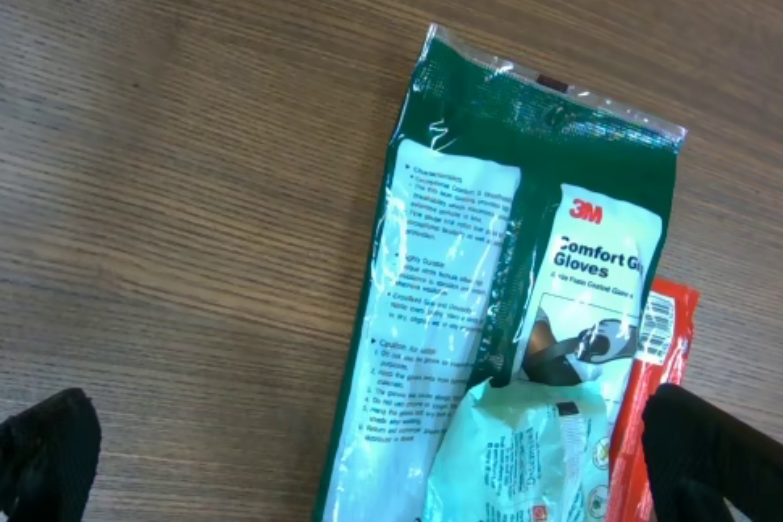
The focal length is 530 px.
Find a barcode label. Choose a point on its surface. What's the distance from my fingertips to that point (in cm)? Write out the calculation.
Where the fingertips would meet: pixel (369, 418), depth ≈ 9.5 cm
Barcode label: pixel (659, 309), depth ≈ 23.8 cm
Ahead = object depth - fingertip depth = 23.8 - 9.5 = 14.3 cm
Right of the fingertips ≈ 13.1 cm
Down from the fingertips ≈ 0.1 cm
Distance = √(ahead² + right² + down²) = √(14.3² + 13.1² + 0.1²) = 19.4 cm
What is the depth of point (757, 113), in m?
0.261
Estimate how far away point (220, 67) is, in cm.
19.4
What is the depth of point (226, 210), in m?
0.195
